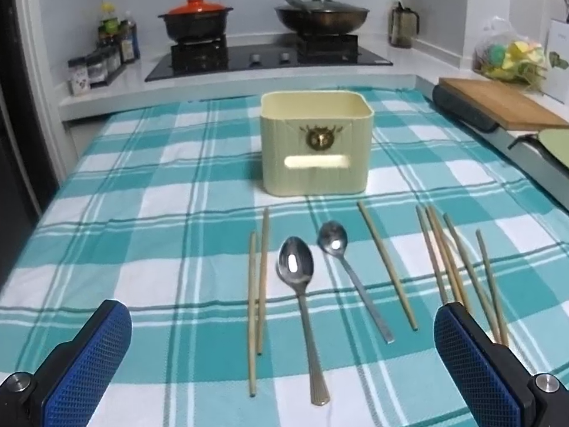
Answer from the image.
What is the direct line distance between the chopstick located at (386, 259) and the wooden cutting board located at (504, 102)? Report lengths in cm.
56.1 centimetres.

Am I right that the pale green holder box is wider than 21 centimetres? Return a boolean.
False

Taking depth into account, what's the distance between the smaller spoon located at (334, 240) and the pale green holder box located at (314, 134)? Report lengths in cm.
14.9 centimetres.

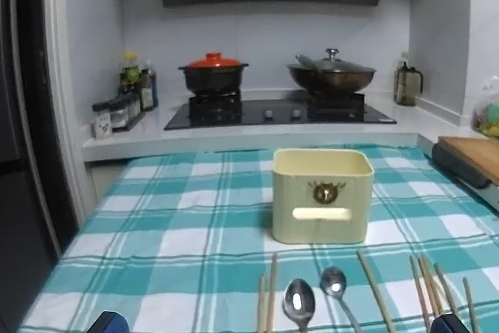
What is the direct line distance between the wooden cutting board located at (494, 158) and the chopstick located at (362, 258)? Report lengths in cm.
50.8 centimetres.

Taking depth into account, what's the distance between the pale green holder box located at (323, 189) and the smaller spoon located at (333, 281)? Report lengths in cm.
14.6 centimetres.

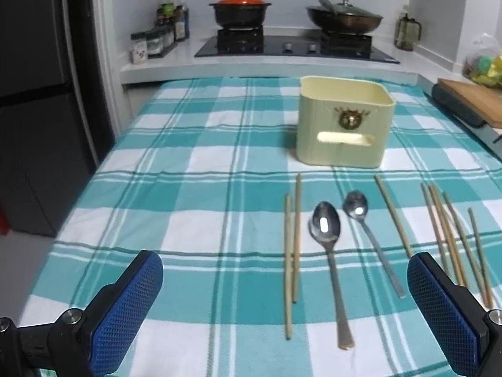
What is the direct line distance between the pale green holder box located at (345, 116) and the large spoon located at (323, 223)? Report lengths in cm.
18.4 centimetres.

